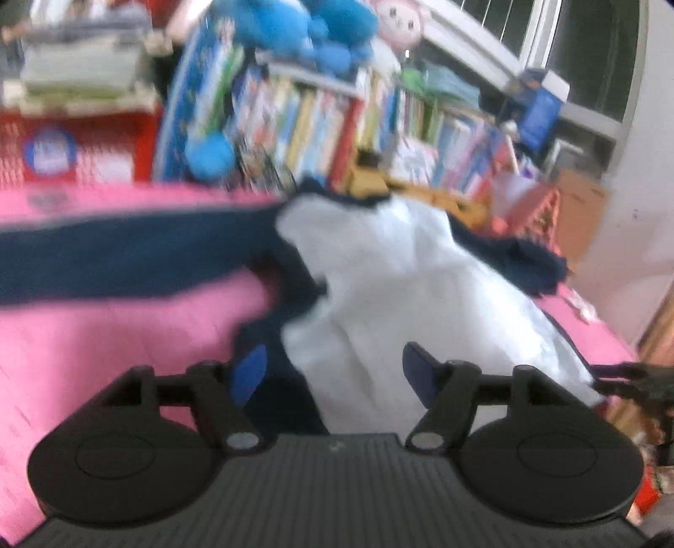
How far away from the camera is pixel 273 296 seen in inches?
11.04

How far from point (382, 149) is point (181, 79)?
1.441 feet

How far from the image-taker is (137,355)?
173mm

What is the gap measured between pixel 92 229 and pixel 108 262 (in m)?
0.066

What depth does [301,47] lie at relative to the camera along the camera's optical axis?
1.477 feet

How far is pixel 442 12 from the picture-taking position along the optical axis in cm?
58.9

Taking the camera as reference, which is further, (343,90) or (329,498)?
(343,90)

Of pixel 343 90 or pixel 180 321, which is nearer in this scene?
pixel 180 321

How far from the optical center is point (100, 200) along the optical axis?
1.100 feet

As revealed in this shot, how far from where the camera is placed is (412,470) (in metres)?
0.049

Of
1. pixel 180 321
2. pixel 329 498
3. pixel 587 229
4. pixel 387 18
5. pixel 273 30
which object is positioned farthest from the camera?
pixel 587 229

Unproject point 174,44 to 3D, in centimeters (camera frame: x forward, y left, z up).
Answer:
(32.1, 23.4, 32.8)

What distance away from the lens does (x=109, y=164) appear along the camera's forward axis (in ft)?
1.176

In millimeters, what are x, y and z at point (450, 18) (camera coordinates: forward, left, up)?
(605, -313, 689)

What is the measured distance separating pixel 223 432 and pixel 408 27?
2.520 ft

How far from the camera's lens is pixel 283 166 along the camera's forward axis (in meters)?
0.554

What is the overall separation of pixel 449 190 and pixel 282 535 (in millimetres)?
817

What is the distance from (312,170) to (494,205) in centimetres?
53.6

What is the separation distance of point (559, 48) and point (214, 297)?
140.6cm

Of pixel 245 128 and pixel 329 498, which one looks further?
pixel 245 128

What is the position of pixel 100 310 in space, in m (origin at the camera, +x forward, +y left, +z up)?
(0.189, 0.179, -0.030)

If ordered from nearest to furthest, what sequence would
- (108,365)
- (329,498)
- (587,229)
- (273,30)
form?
(329,498) → (108,365) → (273,30) → (587,229)

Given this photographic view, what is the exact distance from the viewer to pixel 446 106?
25.72 inches
